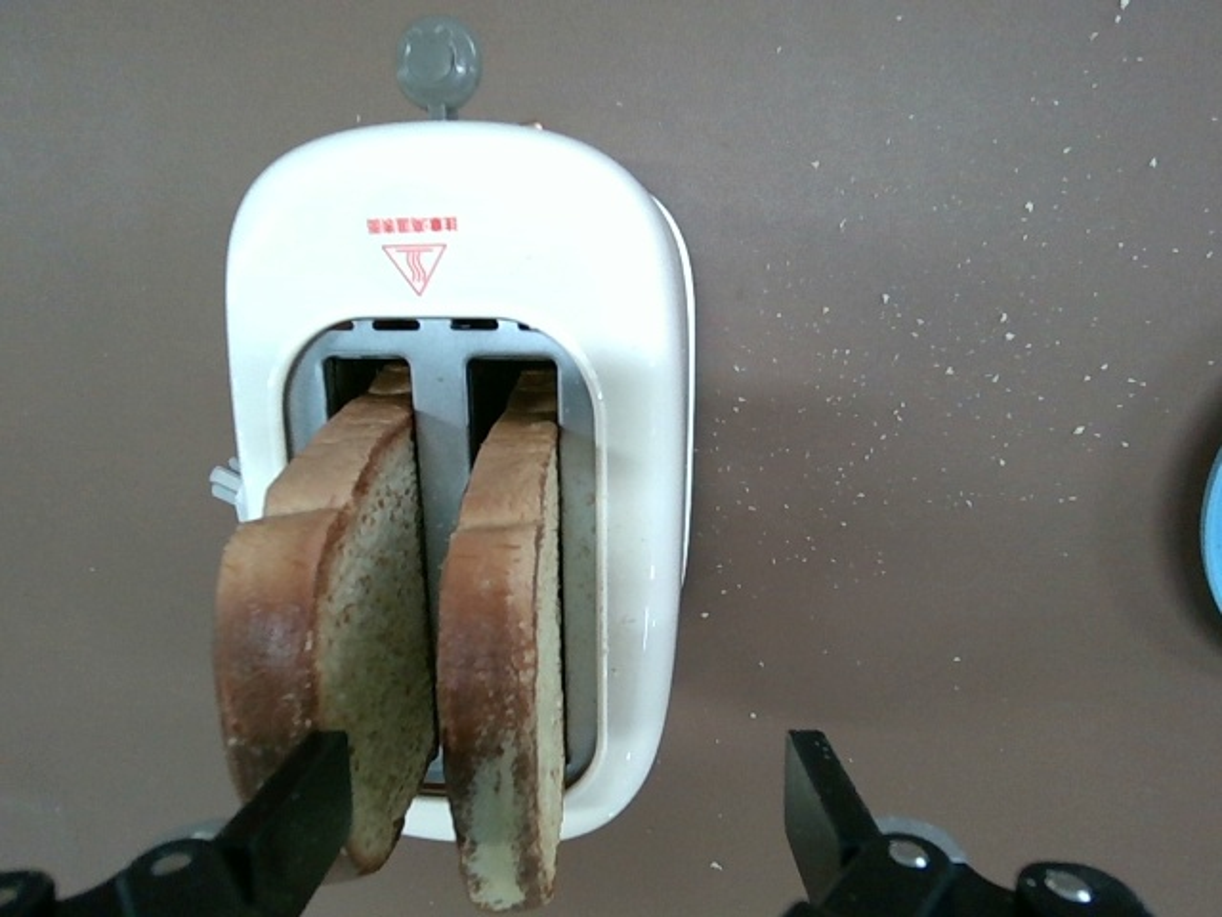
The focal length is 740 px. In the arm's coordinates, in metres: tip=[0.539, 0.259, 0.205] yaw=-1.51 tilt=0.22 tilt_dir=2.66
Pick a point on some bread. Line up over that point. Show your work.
Bread: pixel (325, 640)
Going straight down, the gripper lands at: (600, 637)
Offset right in the image ≈ -0.047 m
Offset up in the image ≈ 0.031 m
Image right, in the arm's axes = (cos(yaw), sin(yaw)) = (cos(-1.51), sin(-1.51)) = (0.061, -0.998)
Image up, in the arm's axes = (-sin(yaw), cos(yaw)) = (0.998, 0.061)
Move = offset right * image right + offset up * image up = -0.047 * (0.061, -0.998) + 0.031 * (0.998, 0.061) = (0.028, 0.049) m
Goal = tip + move = (0.539, 0.259) + (0.028, 0.049) = (0.567, 0.308) m
Distance to move = sqrt(0.028^2 + 0.049^2) = 0.056 m
Already lined up (within 0.02 m)? 0.056 >= 0.02, so no
